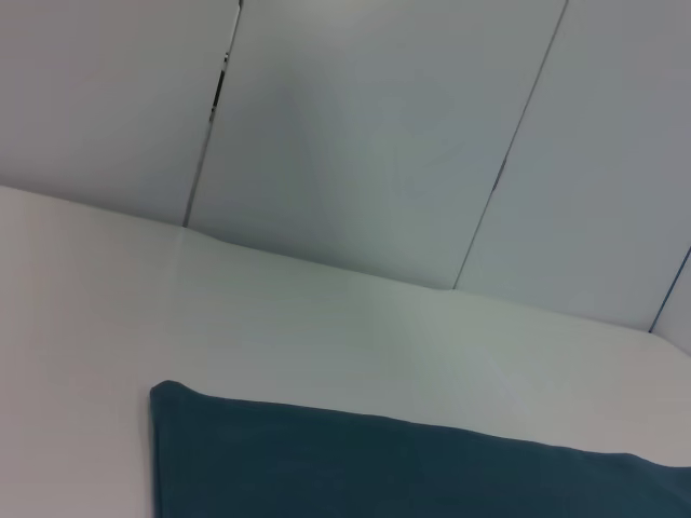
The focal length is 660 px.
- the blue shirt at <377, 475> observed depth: 17.8 inches
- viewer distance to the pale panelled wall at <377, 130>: 33.1 inches
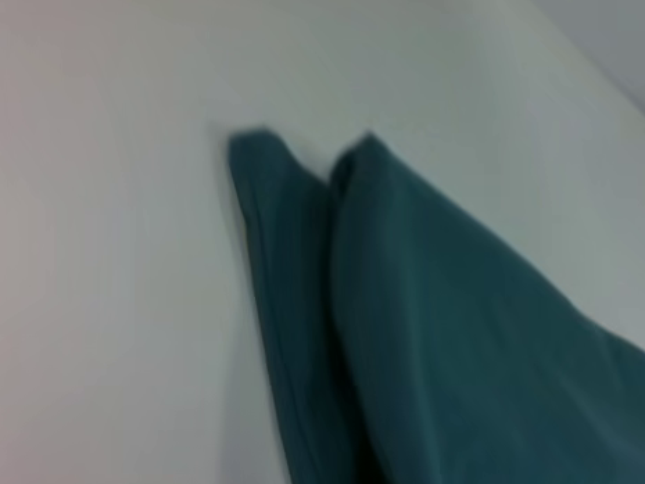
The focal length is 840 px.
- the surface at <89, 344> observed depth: 8.8 inches
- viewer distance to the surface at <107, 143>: 11.0 inches
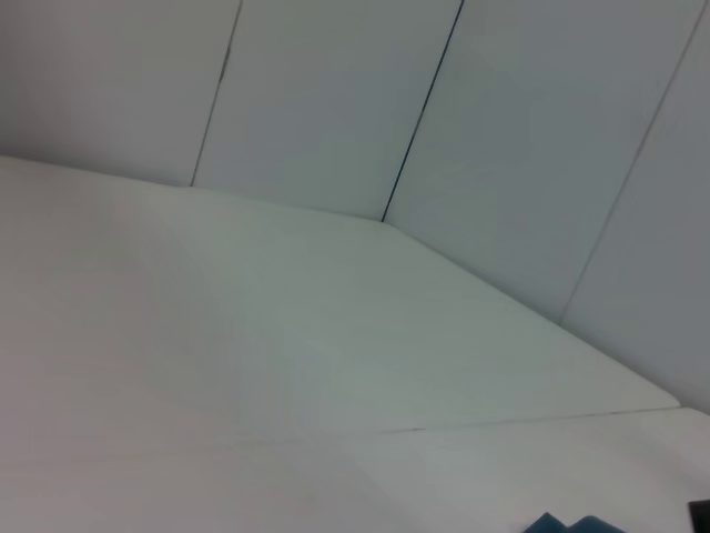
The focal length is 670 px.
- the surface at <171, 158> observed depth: 36.3 inches
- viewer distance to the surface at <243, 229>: 33.4 inches
